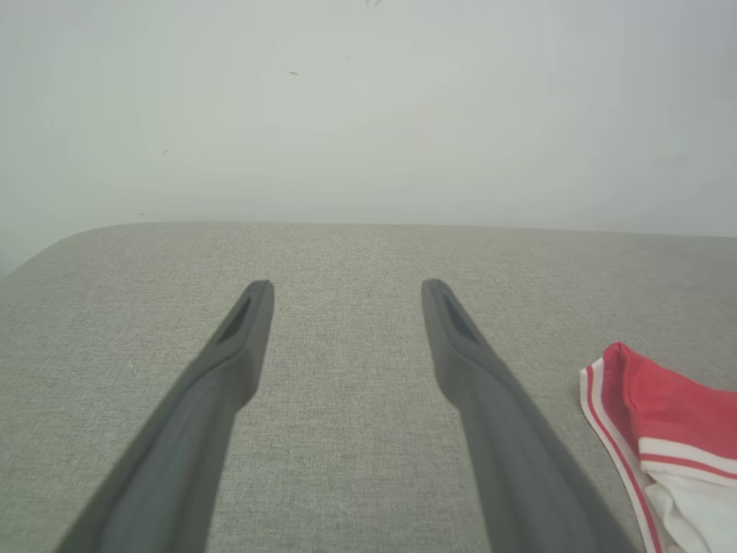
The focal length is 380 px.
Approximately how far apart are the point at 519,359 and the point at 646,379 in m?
0.078

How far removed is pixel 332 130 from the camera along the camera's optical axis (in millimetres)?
575

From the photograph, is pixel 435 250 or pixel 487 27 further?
pixel 487 27

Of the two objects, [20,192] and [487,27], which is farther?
[20,192]

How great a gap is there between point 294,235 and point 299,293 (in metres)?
0.128

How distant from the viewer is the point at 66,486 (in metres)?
0.192

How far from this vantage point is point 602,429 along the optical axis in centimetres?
23.3

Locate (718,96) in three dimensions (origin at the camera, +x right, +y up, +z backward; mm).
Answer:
(561, 288, -575)

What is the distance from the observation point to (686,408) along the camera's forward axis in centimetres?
21.7

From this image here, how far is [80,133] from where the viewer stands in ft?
1.828

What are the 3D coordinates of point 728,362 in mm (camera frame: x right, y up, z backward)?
(280, -67, -288)

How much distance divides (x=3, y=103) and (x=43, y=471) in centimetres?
62.0

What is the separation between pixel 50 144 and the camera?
56.3 cm

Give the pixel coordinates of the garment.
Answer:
(717, 415)

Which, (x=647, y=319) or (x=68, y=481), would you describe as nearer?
(x=68, y=481)

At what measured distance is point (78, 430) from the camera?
0.217m

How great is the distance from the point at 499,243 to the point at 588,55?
13.65 inches

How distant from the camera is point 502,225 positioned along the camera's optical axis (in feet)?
2.216
